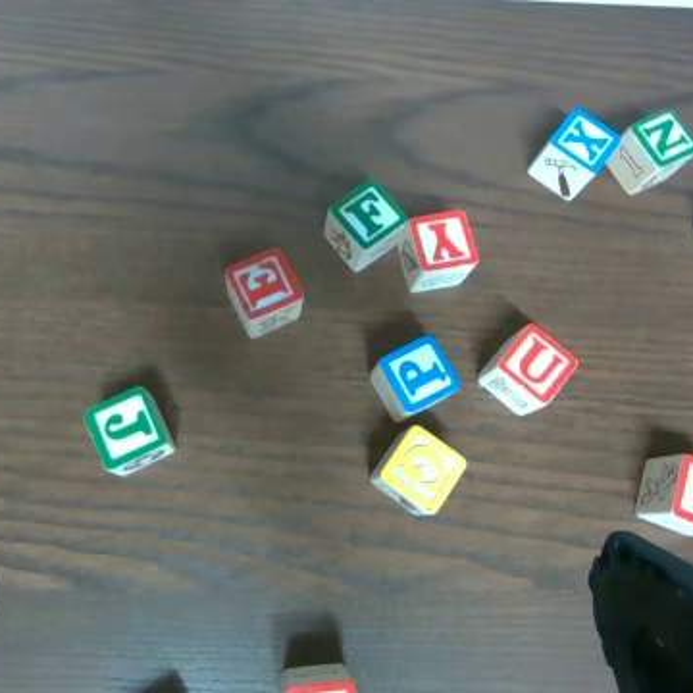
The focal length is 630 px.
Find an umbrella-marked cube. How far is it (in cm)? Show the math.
Position in the image: (124, 422)
Opposite edges: (113, 399), (144, 467)
Size in the image = √((144 − 113)² + (467 − 399)²) = 75 px
True size ≈ 3.4 cm
Distance = focal length × true size / size in the image = 630 × 3.4 / 75 = 28.6 cm
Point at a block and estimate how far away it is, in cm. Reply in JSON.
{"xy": [690, 501], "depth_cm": 28.4}
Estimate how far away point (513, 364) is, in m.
0.30
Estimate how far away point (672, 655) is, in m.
0.07
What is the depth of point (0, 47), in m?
0.37
